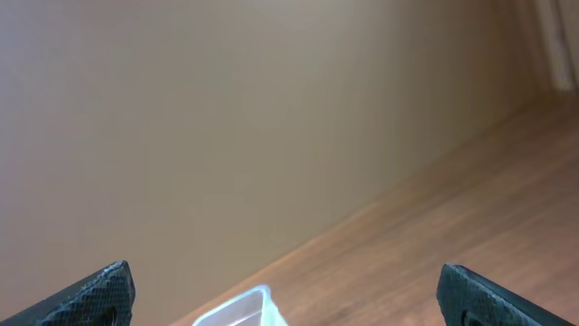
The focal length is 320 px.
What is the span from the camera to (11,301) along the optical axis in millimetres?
639

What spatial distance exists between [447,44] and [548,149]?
9.74 inches

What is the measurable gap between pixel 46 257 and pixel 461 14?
0.91 m

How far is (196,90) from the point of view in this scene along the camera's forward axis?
0.56m

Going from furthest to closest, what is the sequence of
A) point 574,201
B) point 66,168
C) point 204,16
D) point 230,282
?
point 230,282 > point 66,168 > point 204,16 > point 574,201

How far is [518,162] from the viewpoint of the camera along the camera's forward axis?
502 mm

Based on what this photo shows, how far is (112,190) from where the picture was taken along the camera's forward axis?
597 mm

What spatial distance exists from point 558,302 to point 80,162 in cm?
70.8

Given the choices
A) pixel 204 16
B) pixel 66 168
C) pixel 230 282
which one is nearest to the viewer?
pixel 204 16

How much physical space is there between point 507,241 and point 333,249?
0.28m

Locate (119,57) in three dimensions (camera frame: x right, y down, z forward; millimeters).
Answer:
(-286, -177, 535)

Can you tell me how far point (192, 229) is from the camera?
2.085ft

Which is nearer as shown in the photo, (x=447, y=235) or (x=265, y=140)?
(x=447, y=235)

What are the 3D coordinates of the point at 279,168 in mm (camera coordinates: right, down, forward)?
(-20, 10, 618)

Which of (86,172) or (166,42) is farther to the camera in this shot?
(86,172)

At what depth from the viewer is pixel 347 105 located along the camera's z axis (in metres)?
0.60

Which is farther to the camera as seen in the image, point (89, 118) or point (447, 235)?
point (89, 118)

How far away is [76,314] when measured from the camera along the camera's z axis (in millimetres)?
70

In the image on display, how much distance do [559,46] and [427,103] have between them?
0.26 m

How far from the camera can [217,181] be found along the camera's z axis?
0.61m

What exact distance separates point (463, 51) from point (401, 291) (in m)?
0.45

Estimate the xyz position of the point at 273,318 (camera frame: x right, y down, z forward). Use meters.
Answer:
(-0.020, 0.195, 0.400)

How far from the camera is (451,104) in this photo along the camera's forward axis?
0.62 m
